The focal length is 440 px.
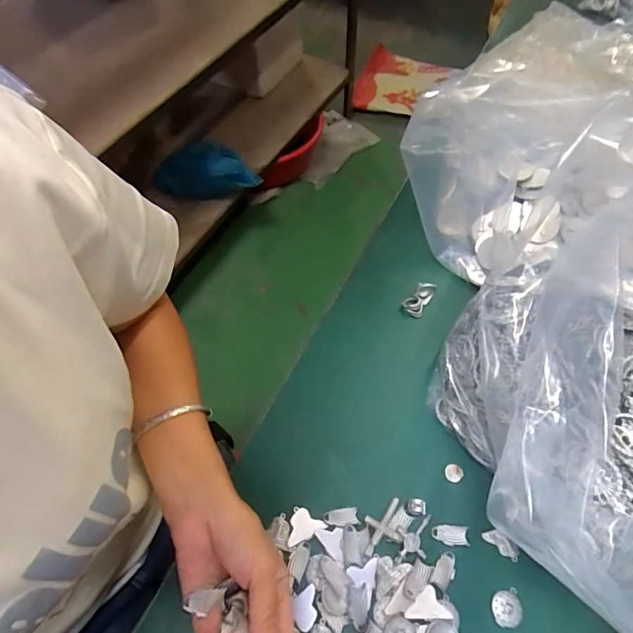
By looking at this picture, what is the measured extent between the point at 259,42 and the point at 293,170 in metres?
0.40

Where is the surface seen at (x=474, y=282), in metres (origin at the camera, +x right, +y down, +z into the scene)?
(0.177, -0.038, 0.494)

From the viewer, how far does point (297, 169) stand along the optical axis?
57.79 inches

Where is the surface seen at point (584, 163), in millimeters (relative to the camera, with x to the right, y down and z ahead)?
(296, -169, 487)

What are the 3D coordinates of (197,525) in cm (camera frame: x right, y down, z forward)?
(-8.4, 14.7, 31.0)

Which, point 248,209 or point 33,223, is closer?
point 33,223

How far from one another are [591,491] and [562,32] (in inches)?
26.35

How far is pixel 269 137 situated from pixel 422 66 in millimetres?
775

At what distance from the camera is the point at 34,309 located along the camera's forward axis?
0.21 metres

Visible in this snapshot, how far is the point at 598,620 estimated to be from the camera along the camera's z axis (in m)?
0.33

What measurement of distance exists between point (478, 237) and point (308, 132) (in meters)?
1.10

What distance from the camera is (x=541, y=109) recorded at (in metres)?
0.49

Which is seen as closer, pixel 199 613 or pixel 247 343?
pixel 199 613

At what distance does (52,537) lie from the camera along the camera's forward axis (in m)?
0.23

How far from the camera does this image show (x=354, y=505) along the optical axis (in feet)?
1.25

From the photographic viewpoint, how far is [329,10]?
1.94 metres

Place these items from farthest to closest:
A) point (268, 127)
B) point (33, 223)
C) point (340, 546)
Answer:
point (268, 127) → point (340, 546) → point (33, 223)

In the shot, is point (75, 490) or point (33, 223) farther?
point (75, 490)

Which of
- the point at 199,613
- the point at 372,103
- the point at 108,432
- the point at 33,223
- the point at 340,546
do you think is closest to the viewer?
the point at 33,223

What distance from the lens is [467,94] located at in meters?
0.48

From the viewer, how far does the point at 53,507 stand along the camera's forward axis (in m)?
0.23

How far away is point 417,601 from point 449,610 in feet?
0.08

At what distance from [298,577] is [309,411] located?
13.9 centimetres
